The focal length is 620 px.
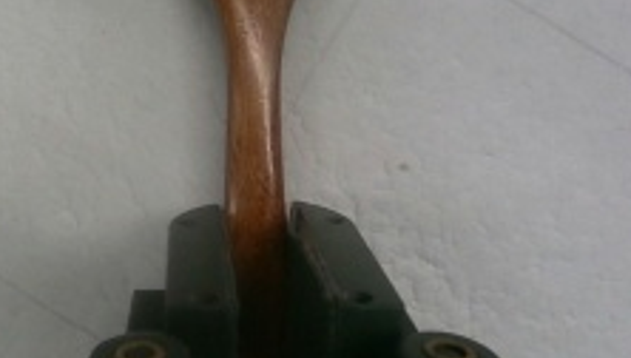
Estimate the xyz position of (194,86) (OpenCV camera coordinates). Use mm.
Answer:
(-22, -17, 112)

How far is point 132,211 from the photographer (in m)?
0.108

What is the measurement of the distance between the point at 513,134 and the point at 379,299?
0.199 ft

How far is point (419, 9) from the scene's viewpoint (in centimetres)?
12.0

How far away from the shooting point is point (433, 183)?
0.119 m

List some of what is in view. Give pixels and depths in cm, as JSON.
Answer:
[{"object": "wooden spoon", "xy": [254, 52], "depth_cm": 9.1}]

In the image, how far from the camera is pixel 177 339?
69mm

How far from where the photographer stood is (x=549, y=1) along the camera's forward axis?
12.5cm

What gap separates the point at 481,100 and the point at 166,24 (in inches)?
2.34

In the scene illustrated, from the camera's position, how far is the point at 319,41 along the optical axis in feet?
0.383

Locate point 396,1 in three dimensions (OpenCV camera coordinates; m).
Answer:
(0.014, -0.032, 0.120)

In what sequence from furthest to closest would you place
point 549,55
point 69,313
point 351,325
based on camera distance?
1. point 549,55
2. point 69,313
3. point 351,325

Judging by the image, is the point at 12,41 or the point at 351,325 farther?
the point at 12,41

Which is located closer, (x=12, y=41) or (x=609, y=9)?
(x=12, y=41)

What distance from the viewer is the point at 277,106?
10.0 centimetres

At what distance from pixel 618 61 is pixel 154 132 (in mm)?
86

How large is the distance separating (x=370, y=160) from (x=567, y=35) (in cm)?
4.3

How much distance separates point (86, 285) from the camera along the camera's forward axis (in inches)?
4.15
